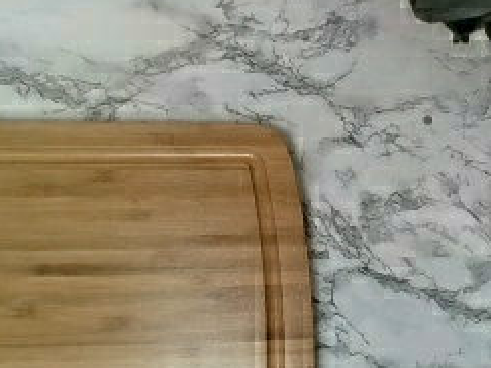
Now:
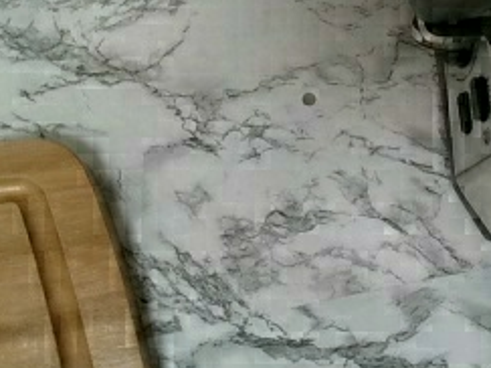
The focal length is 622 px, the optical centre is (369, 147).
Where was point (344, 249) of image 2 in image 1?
[437, 226]
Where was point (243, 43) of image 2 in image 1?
[389, 77]
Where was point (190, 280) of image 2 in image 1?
[338, 228]
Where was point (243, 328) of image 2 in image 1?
[366, 264]
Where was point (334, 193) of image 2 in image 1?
[436, 187]
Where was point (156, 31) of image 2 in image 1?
[335, 62]
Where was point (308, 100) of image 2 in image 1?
[427, 121]
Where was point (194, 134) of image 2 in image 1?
[351, 134]
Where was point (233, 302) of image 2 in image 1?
[362, 247]
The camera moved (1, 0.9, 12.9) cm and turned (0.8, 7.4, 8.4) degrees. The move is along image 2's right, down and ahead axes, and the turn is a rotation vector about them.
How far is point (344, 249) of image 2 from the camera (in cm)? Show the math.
In image 1: (437, 226)
Lens distortion: small
Without the rotation = (437, 226) rotated by (-0.8, -7.4, -8.4) degrees = (368, 229)
Disparity in x = 368 - 344 = 24 px
Pixels from centre = 368 - 369 = -1 px
Depth = (focal length * move right - pixels from centre * move ahead) / disparity = (622 * 1 - (-1) * 12.9) / 24 = (622 - (-12.9)) / 24 = 634.9 / 24 = 26.5 cm
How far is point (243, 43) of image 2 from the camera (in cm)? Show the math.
In image 1: (389, 77)
Lens distortion: small
Without the rotation = (389, 77) rotated by (-0.8, -7.4, -8.4) degrees = (299, 89)
Disparity in x = 299 - 243 = 56 px
Pixels from centre = 299 - 369 = -70 px
Depth = (focal length * move right - pixels from centre * move ahead) / disparity = (622 * 1 - (-70) * 12.9) / 56 = (622 - (-903)) / 56 = 1525 / 56 = 27.2 cm
